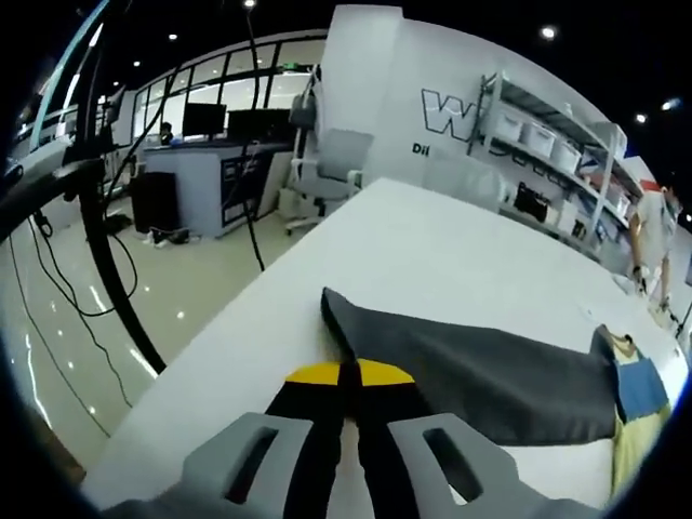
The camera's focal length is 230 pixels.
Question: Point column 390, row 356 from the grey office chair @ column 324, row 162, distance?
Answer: 203.4 cm

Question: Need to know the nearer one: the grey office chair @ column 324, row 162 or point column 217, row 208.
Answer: point column 217, row 208

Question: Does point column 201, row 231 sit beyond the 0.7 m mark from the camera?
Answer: yes

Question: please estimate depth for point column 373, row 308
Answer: 18.3 cm

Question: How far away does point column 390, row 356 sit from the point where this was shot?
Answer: 13.8 cm

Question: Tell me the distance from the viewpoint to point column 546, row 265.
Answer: 36.8 cm

